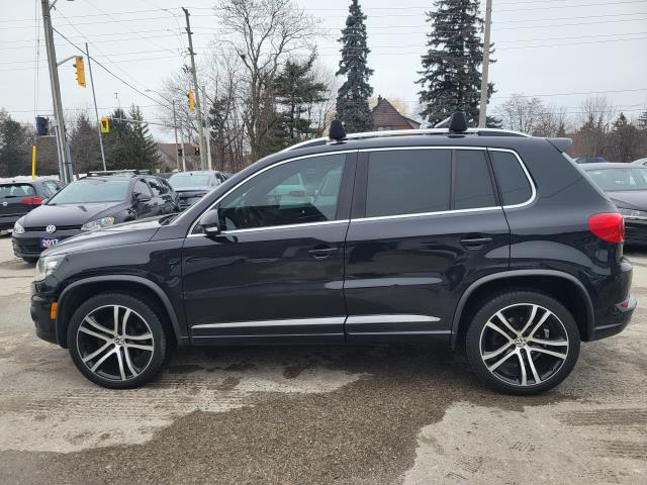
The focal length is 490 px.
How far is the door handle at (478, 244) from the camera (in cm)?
290.7
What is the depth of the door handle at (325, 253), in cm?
300.3
